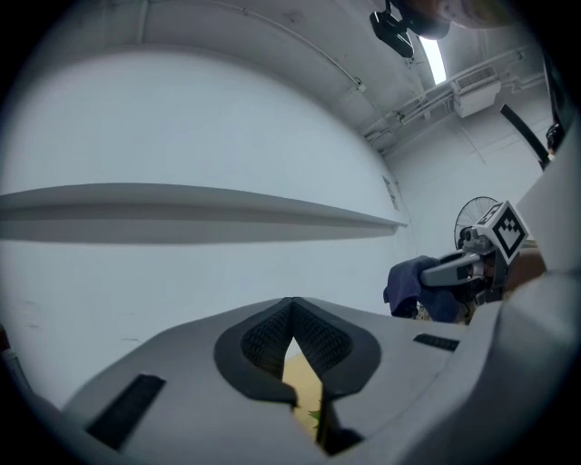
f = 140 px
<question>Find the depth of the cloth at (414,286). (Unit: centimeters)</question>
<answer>It's 16.4 centimeters away.</answer>
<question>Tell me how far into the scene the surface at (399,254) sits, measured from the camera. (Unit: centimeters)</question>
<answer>It's 182.3 centimeters away.</answer>
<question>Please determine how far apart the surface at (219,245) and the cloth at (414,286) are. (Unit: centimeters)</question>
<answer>57.3 centimeters or so.</answer>
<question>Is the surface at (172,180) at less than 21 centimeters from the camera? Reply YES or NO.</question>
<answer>NO</answer>
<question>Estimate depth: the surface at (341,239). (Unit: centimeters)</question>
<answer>95.4 centimeters from the camera.</answer>
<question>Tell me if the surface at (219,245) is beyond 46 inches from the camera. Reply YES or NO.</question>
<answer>NO</answer>
